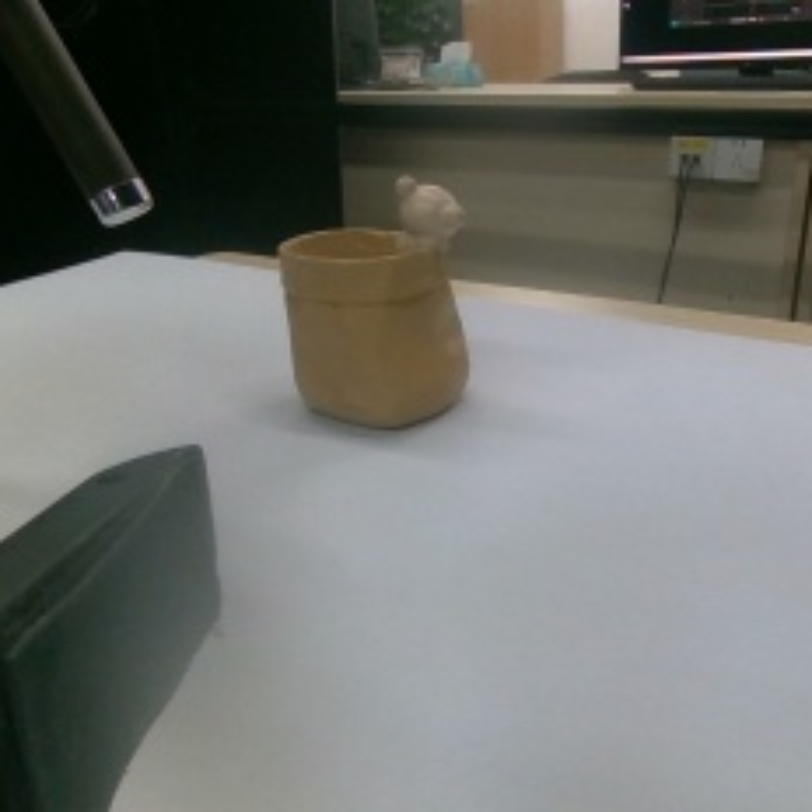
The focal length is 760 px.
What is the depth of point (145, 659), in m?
0.072
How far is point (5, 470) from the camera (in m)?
0.324
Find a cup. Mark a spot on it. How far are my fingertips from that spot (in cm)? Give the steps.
Where the fingertips would meet: at (573, 463), depth ≈ 11.2 cm
Cup: at (369, 292), depth ≈ 32.2 cm
Forward = object depth − fingertip depth = 32.2 − 11.2 = 21.0 cm
Right of the fingertips ≈ -7.0 cm
Down from the fingertips ≈ -6.0 cm
Distance = √(forward² + right² + down²) = √(21.0² + (-7.0)² + (-6.0)²) = 22.9 cm
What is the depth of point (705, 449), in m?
0.324
